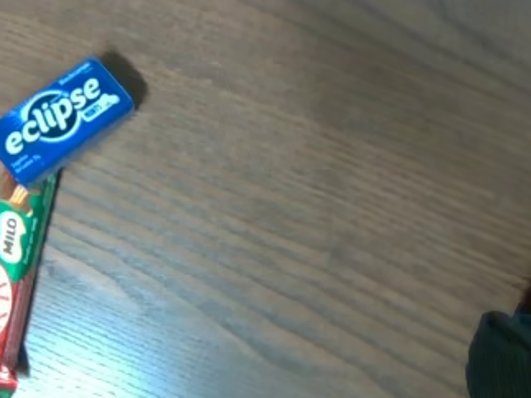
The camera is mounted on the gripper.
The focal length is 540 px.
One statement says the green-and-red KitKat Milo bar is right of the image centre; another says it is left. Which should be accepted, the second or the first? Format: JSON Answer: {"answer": "the second"}
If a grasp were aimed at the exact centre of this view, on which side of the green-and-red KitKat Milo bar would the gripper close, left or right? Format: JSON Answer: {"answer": "right"}
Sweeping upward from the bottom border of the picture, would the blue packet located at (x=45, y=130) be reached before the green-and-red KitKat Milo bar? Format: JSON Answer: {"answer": "no"}
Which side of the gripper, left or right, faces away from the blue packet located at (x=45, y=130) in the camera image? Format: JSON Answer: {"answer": "right"}
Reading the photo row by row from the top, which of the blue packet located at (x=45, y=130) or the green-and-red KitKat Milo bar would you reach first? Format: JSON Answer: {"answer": "the blue packet"}
